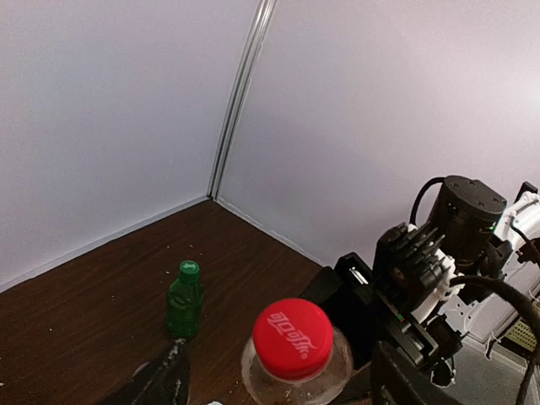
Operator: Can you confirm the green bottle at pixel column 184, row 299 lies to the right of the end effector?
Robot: no
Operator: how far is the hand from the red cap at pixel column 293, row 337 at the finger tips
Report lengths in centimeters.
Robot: 0.9 cm
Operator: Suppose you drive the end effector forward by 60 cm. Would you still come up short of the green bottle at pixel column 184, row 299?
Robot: no
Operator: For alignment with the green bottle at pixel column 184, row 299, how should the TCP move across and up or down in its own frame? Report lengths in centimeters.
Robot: 14.5 cm left / 20.2 cm down
